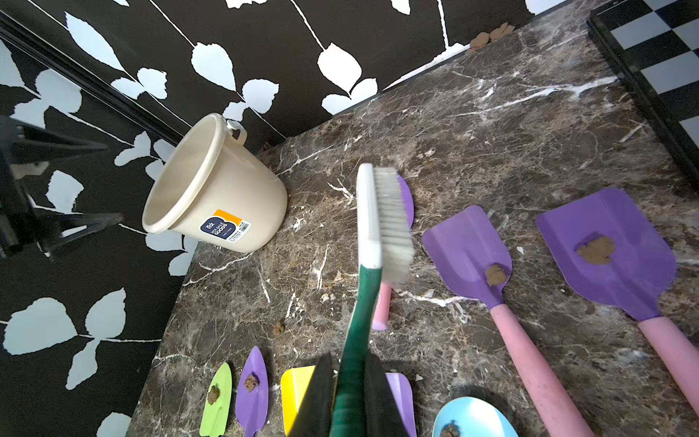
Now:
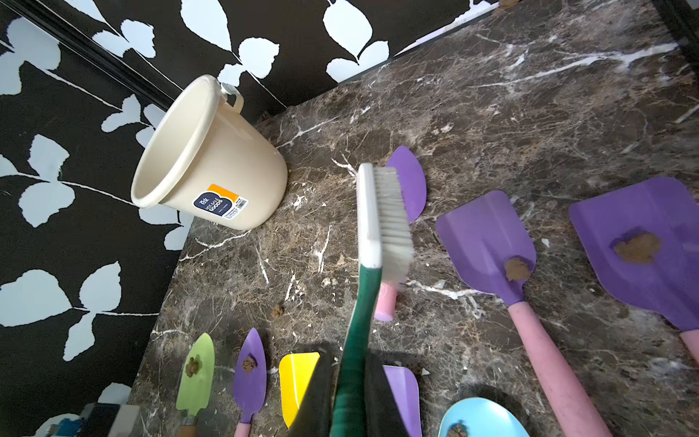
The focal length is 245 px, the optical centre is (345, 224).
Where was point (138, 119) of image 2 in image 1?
[148, 153]
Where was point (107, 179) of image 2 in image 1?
[118, 209]
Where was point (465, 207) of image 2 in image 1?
[448, 221]
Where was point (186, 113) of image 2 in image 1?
[195, 147]
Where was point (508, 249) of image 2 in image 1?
[488, 257]
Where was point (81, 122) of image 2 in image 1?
[96, 158]
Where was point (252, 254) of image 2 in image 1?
[254, 275]
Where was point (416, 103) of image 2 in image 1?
[402, 131]
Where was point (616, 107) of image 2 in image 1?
[572, 130]
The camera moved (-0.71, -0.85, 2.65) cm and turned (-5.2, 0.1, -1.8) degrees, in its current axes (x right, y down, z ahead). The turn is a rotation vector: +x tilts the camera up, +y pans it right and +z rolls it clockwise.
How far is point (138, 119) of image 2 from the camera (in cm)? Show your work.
Match in image 1: (148, 153)
Lens distortion: small
With the camera's turn undone = (148, 153) rotated by (5.2, -0.1, 1.8) degrees = (144, 122)
Shift in x = 144 − 138 = 6 px, too small to triangulate
Depth by eye ≈ 62.9 cm
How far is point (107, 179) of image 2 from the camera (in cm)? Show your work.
Match in image 1: (118, 209)
Lens distortion: small
With the camera's turn undone = (118, 209) rotated by (5.2, -0.1, 1.8) degrees = (116, 179)
Shift in x = 116 − 107 = 9 px, too small to triangulate
Depth by eye ≈ 57.3 cm
